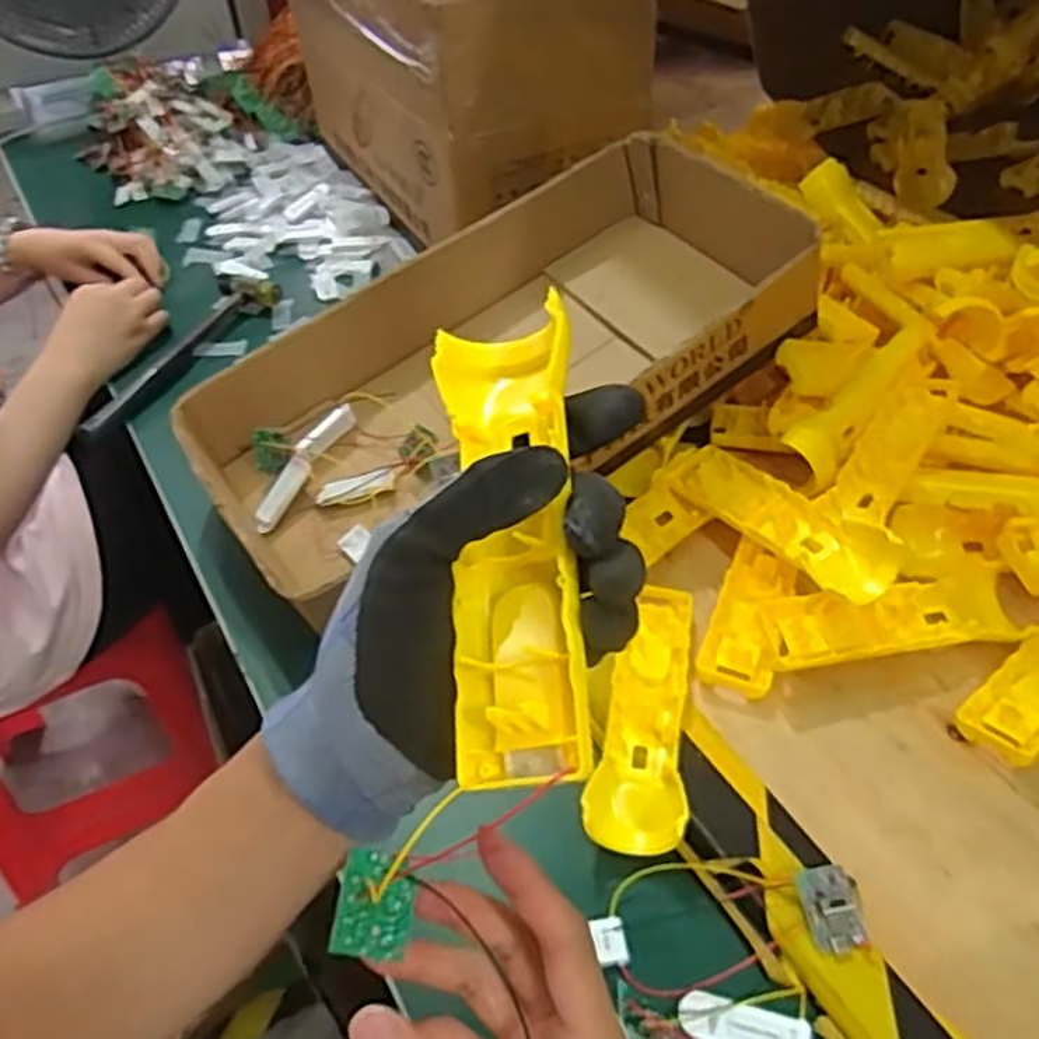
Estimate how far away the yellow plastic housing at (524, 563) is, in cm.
28.8
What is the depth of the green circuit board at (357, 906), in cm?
30.8
